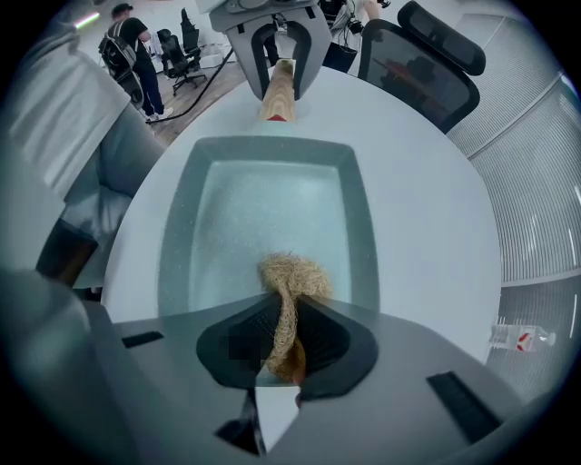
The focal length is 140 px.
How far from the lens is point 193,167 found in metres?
0.10

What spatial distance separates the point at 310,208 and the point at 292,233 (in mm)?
30

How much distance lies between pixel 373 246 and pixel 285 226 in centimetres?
7.4

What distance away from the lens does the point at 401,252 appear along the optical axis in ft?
0.43

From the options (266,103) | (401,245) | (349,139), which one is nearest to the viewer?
(266,103)

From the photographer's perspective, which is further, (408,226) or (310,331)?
(408,226)

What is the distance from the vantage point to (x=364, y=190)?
0.361 ft

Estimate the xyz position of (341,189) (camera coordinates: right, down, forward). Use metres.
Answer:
(0.051, -0.042, 0.134)

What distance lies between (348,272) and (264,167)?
0.13 m

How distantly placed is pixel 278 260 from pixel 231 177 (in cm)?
9.5

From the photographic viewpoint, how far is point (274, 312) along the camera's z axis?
94 mm

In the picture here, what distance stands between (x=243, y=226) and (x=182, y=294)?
3.18 inches

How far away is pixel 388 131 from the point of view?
0.19 metres

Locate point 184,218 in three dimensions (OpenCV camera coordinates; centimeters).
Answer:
(-9.2, -1.0, 10.1)

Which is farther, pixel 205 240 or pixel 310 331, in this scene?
pixel 205 240

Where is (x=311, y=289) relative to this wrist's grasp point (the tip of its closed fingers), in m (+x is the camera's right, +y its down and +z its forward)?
(0.024, -0.002, 0.005)

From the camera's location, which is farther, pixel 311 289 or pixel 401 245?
pixel 401 245

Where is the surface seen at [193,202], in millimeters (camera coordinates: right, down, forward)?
(-91, -26, 110)

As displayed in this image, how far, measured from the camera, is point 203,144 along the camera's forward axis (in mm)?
107

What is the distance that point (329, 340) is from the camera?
0.204 feet

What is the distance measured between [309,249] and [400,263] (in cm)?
10.8

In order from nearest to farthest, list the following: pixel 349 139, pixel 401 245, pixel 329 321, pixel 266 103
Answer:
1. pixel 329 321
2. pixel 266 103
3. pixel 401 245
4. pixel 349 139

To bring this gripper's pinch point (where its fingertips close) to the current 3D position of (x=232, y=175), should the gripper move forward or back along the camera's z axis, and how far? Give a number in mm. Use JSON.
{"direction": "forward", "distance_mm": 23}

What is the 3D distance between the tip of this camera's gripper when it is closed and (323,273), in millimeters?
40

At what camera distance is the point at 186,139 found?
14.8cm

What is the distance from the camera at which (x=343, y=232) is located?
123 millimetres

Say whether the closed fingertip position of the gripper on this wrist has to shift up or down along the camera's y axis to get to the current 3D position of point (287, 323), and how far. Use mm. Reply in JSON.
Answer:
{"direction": "down", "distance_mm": 20}
